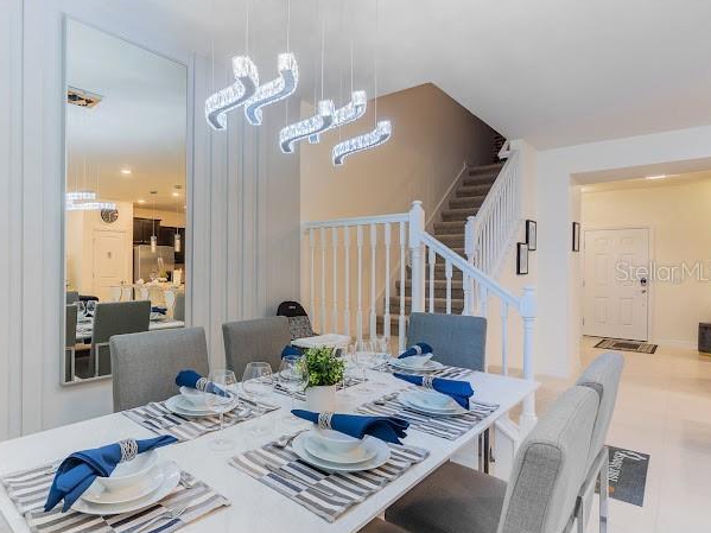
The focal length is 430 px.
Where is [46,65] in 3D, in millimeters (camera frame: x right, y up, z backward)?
(-1543, 1003, -2178)

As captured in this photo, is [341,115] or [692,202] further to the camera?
[692,202]

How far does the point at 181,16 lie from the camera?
248 centimetres

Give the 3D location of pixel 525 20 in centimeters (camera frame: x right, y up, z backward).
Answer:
(99, 143, -252)

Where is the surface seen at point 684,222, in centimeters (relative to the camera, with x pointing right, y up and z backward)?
(513, 68, -674)

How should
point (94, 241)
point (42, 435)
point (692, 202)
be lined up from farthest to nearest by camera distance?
1. point (692, 202)
2. point (94, 241)
3. point (42, 435)

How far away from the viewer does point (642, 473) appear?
2.64 metres

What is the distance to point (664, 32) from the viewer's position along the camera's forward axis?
2.62 metres

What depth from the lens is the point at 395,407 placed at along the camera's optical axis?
1.46m

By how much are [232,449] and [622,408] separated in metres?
3.92

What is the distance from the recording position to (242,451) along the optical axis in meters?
1.12

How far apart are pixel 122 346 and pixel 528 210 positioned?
4561 mm

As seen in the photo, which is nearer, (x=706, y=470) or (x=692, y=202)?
(x=706, y=470)

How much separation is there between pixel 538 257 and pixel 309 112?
3273 millimetres

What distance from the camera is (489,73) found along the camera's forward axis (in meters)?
3.20

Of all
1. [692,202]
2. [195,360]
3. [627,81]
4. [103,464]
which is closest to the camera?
[103,464]

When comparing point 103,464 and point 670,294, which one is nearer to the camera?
point 103,464

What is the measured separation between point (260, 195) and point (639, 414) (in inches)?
144

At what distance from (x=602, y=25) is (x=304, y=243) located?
2522 millimetres

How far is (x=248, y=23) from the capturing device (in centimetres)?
254

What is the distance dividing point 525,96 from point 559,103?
1.18ft

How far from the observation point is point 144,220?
268cm

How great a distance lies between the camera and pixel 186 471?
1008 millimetres
